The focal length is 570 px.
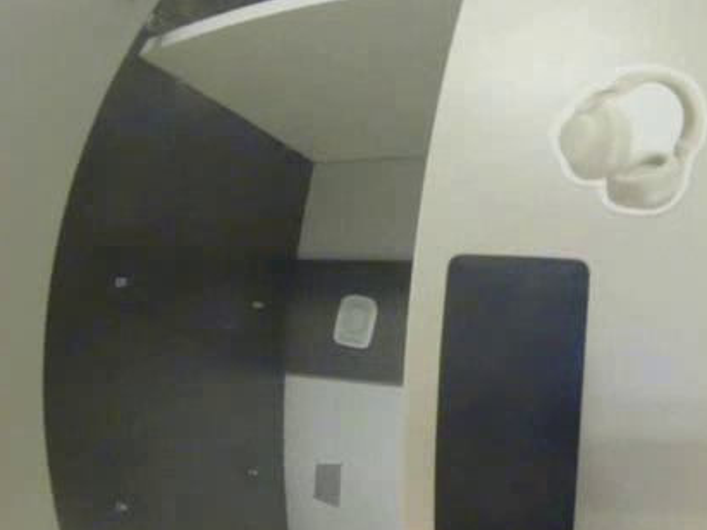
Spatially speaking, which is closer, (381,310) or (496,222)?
(496,222)

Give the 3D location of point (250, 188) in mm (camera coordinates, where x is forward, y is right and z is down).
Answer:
(476, -94, -76)

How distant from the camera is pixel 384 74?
0.37 metres

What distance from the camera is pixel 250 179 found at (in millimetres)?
475

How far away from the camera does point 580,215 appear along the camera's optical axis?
0.443 feet

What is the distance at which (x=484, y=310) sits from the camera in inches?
4.89

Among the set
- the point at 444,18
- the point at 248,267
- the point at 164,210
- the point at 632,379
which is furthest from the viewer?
the point at 248,267

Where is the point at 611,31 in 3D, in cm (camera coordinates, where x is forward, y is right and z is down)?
(14.6, 7.0, -8.6)

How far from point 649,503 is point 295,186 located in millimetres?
474

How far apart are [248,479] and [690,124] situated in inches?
17.86

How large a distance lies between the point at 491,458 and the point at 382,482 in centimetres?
37.5

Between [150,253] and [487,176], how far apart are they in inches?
11.30

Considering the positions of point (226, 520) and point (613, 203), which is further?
point (226, 520)

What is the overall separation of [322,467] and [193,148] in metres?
0.33

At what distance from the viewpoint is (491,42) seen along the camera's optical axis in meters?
0.16

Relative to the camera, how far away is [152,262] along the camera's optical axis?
37.3cm

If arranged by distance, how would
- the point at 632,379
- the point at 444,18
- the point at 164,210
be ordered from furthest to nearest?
1. the point at 164,210
2. the point at 444,18
3. the point at 632,379

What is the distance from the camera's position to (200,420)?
1.347 feet

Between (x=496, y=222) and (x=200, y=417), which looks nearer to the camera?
(x=496, y=222)

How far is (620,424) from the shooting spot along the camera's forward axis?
118 mm

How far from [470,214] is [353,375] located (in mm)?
362

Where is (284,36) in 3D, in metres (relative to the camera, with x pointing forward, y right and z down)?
(0.328, -0.059, -0.163)

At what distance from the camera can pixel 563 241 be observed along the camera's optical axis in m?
0.14
